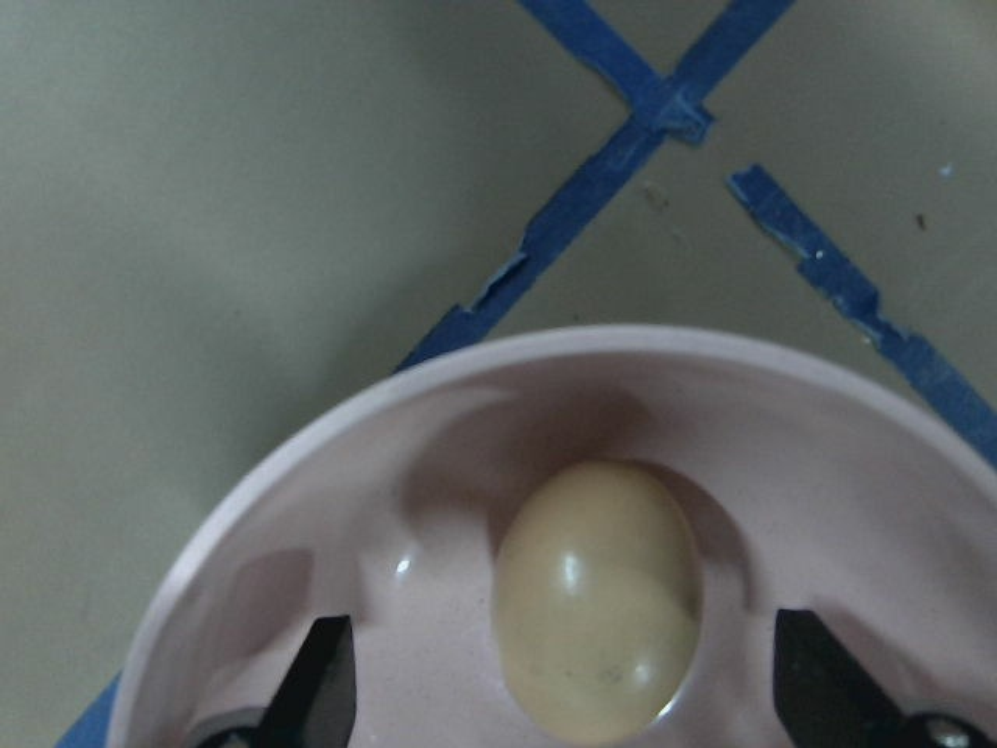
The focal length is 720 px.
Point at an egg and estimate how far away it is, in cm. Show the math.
Position in the image: (597, 568)
Edge pixels: (493, 603), (698, 603)
Span in pixels = 698 - 493 = 205 px
Physical span ~ 4.1 cm
Depth = focal length * physical span / span in pixels = 720 * 4.1 / 205 = 14.4 cm
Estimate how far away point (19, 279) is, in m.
0.160
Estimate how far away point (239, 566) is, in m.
0.136
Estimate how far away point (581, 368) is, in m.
0.143
